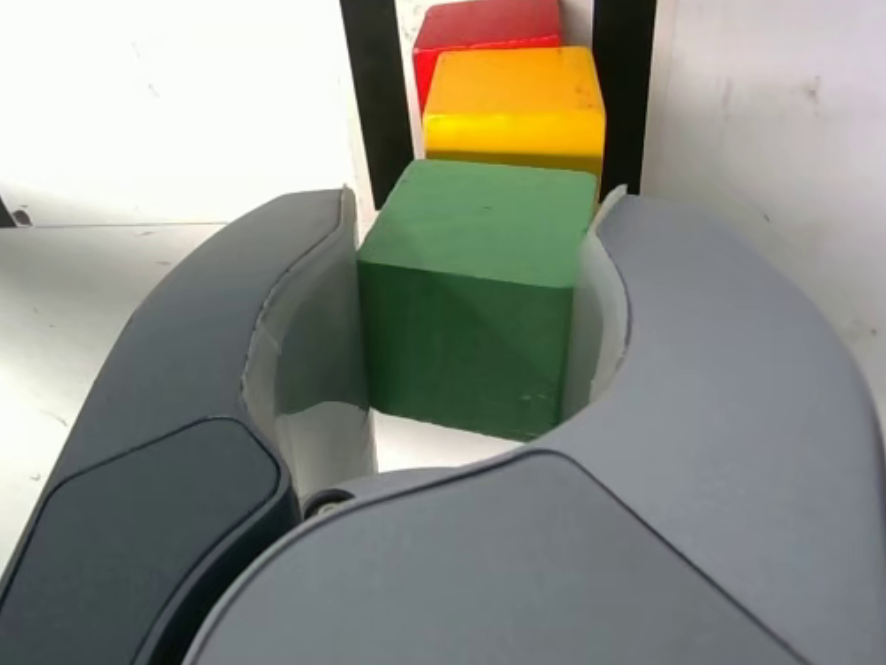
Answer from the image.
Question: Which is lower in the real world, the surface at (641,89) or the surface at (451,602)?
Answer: The surface at (641,89).

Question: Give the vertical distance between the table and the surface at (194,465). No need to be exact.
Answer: 18 cm.

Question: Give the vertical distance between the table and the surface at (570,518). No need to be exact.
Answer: 19 cm.

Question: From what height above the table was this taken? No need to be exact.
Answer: 22 cm.

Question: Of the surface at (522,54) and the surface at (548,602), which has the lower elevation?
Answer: The surface at (522,54).

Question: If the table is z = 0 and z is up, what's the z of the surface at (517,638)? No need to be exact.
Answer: 20 cm.

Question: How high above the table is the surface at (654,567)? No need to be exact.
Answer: 19 cm.

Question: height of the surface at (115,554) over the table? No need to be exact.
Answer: 20 cm.

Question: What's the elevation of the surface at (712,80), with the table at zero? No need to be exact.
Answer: 0 cm.

